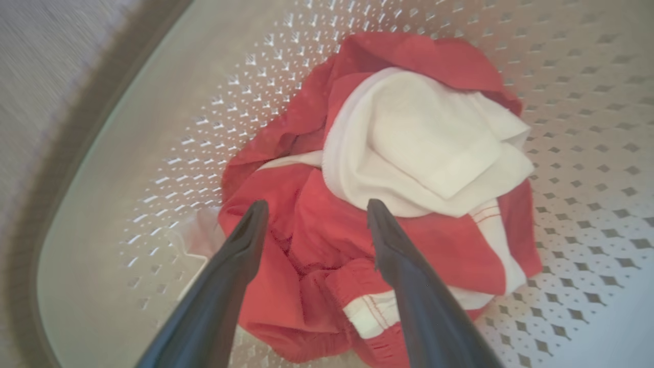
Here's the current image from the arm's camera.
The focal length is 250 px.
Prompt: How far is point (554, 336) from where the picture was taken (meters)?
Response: 0.133m

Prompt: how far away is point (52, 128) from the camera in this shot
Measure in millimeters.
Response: 236mm

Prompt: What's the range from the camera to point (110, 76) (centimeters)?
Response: 22.9cm

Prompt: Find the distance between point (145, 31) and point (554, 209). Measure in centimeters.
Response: 35.8cm

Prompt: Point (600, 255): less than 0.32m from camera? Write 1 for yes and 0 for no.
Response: 1

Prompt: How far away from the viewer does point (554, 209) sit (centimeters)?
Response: 16.0cm

